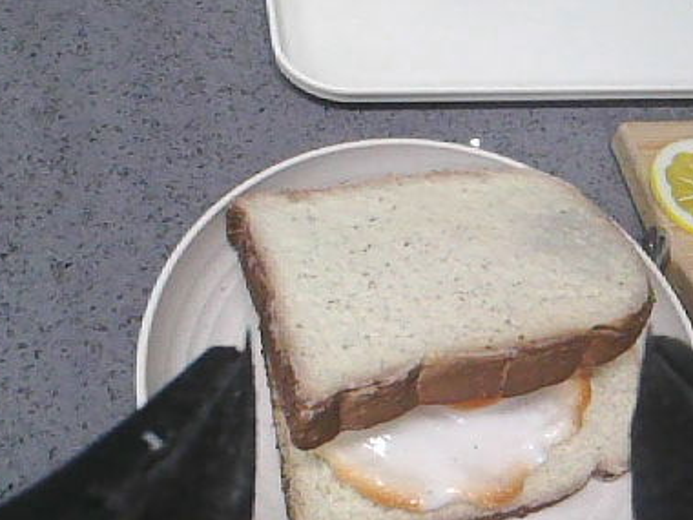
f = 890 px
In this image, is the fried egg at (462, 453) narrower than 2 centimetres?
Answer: No.
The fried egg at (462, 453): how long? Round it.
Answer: Roughly 8 centimetres.
